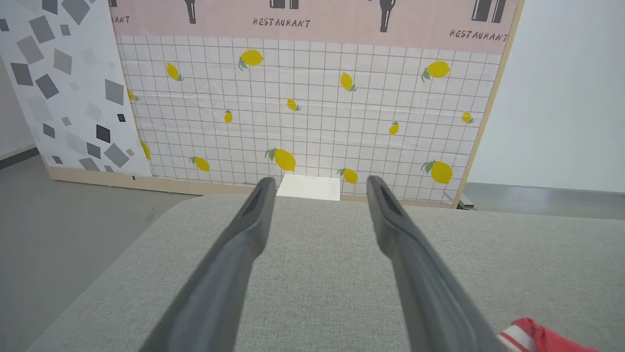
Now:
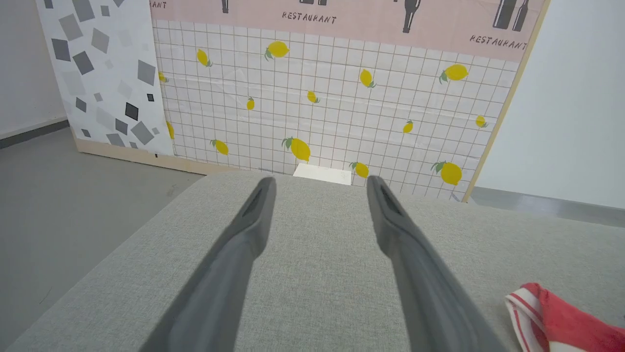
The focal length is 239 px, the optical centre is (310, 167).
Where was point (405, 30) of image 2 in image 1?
[382, 29]
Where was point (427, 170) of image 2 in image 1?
[416, 171]
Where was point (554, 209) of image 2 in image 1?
[545, 197]
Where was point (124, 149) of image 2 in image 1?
[99, 173]
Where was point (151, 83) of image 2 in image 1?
[121, 102]
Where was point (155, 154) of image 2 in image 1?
[132, 176]
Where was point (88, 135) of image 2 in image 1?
[59, 161]
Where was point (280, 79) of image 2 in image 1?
[257, 89]
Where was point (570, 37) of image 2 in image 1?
[549, 25]
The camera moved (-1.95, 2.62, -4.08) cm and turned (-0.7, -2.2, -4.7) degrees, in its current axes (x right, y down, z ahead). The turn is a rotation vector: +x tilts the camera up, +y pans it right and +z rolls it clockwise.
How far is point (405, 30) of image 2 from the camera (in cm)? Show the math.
Same point in image 1: (382, 29)
Lens distortion: small
Without the rotation = (382, 29) rotated by (0.7, 2.2, 4.7) degrees = (404, 30)
Disparity in x = 404 - 405 = -1 px, too small to triangulate
Depth ≈ 73.5 cm
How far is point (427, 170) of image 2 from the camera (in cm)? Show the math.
Same point in image 1: (416, 171)
Lens distortion: small
Without the rotation = (416, 171) rotated by (0.7, 2.2, 4.7) degrees = (427, 177)
Disparity in y = 177 - 170 = 7 px, too small to triangulate
Depth ≈ 92.0 cm
